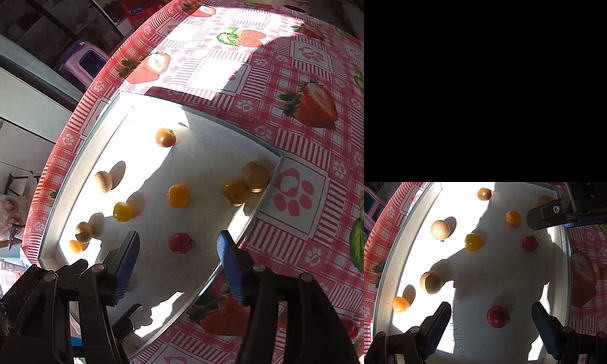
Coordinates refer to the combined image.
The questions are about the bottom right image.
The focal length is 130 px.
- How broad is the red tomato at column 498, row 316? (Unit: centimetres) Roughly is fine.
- About 2 cm
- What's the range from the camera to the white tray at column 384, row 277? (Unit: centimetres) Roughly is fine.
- About 12 cm
